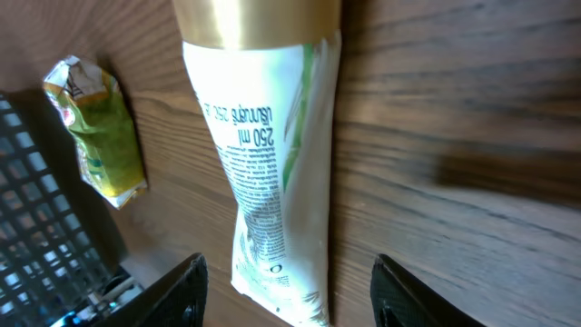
The lateral and vertical move bringing the gripper in line with the packet located at <82, 89> is 6 inches left and 1 inch up.
The lateral and vertical move bringing the gripper in line with the gold cap is 1 inch left and 3 inches up.
The lateral and vertical move bringing the gripper in line with the tube is 0 inches left and 3 inches up.
